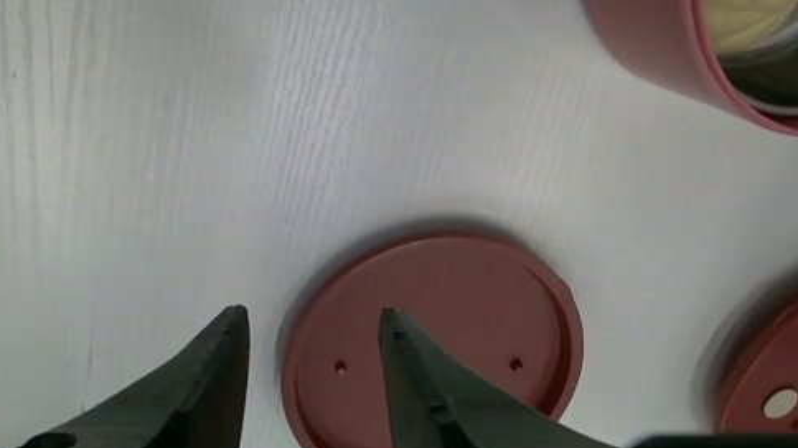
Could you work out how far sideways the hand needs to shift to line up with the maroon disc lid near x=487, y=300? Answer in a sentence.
Relative to the jaws, the side-to-side position of the maroon disc lid near x=487, y=300 is 7.5 centimeters right.

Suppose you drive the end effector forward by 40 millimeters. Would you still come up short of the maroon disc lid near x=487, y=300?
yes

